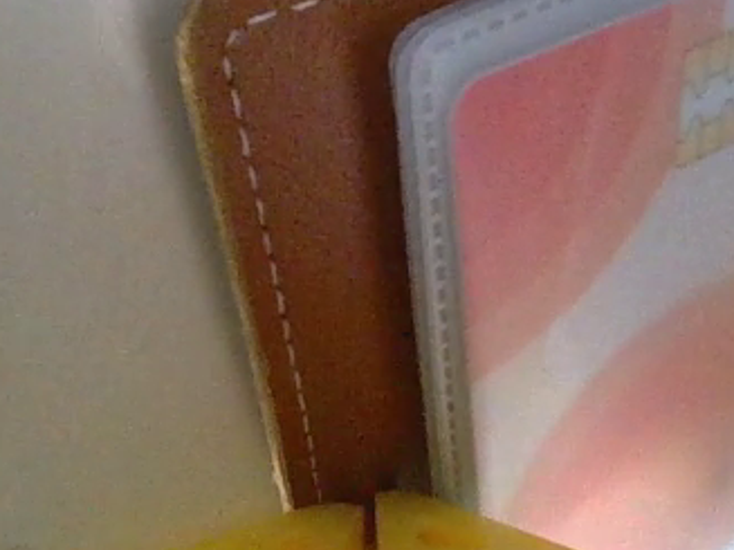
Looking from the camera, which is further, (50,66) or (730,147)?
(730,147)

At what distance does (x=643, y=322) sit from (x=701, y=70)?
0.99 inches

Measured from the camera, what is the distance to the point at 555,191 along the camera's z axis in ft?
0.237

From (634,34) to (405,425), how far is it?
0.134 ft

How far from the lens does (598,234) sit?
3.05 inches

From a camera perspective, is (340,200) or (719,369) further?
(719,369)

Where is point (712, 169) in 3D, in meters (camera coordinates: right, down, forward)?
(0.032, -0.010, 0.082)

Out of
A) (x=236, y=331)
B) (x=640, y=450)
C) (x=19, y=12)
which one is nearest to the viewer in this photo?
(x=19, y=12)

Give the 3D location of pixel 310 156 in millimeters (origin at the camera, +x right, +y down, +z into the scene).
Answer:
(-4, -9, 66)

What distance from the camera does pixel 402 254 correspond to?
2.93 inches

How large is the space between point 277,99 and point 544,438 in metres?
0.045

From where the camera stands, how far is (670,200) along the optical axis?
8.1 centimetres

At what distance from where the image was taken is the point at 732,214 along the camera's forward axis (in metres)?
0.087

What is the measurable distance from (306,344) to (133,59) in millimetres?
28

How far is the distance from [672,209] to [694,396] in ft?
0.089

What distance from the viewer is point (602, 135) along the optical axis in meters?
0.072

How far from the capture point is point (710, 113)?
0.078 meters

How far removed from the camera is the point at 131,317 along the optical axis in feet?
0.230

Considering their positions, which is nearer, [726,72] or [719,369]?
[726,72]

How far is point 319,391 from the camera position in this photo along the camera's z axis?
0.256ft

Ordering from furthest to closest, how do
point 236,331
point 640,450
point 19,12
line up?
point 640,450, point 236,331, point 19,12

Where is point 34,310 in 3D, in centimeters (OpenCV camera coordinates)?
(-2.5, 0.3, 6.5)
